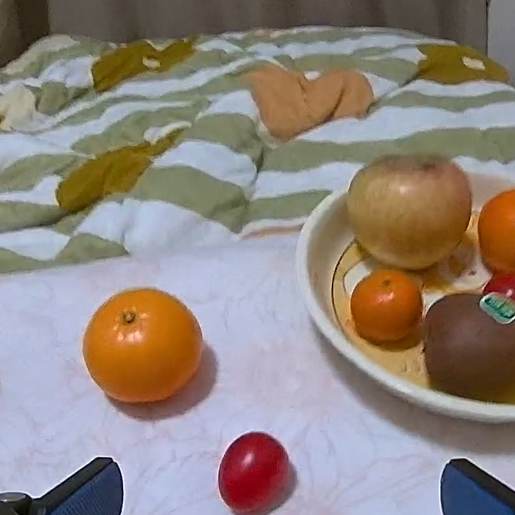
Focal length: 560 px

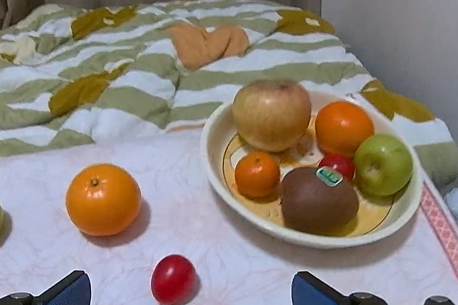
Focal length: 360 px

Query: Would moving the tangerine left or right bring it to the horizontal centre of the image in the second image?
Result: right
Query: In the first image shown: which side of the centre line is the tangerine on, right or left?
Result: left
